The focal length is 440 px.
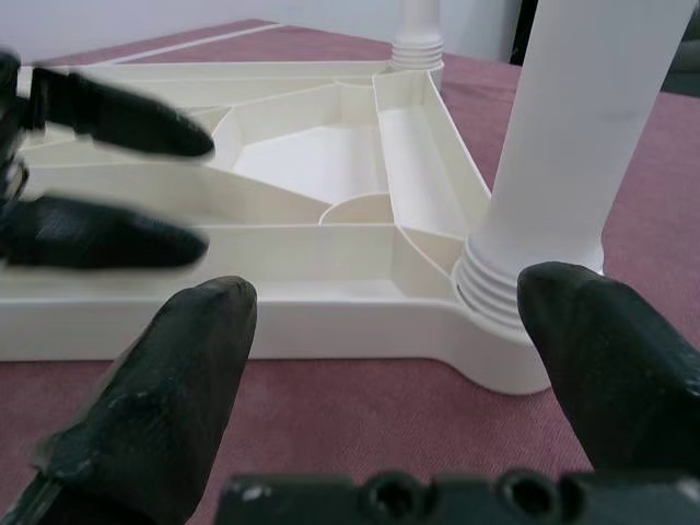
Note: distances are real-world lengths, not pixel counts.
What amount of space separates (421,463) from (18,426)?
0.470 ft

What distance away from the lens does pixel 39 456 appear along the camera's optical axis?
5.4 centimetres

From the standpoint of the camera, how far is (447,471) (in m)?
0.143

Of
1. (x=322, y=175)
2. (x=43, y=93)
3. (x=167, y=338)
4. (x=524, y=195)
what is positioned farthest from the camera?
(x=322, y=175)

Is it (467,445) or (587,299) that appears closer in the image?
(587,299)

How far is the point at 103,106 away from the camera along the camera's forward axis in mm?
195

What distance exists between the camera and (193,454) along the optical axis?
0.216 ft

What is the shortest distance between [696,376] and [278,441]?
0.418 ft

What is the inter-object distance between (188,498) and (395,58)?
16.48 inches

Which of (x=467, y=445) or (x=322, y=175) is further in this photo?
(x=322, y=175)

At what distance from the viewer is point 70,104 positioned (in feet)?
0.623

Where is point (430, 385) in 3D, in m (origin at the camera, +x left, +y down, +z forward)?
(-0.031, 0.050, 0.171)

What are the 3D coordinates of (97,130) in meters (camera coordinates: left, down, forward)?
(0.115, -0.057, 0.199)

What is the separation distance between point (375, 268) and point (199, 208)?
0.371ft

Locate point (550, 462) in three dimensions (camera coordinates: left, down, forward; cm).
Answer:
(-6.6, 6.8, 14.5)

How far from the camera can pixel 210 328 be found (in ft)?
0.244

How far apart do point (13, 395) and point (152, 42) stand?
27.67 inches

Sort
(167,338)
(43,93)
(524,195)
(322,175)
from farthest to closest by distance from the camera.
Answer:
(322,175)
(43,93)
(524,195)
(167,338)

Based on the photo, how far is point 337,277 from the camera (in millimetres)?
207

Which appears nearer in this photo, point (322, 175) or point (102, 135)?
point (102, 135)

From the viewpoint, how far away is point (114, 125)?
0.199 metres

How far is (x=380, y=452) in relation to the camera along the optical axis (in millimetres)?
150

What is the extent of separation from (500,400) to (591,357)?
98mm
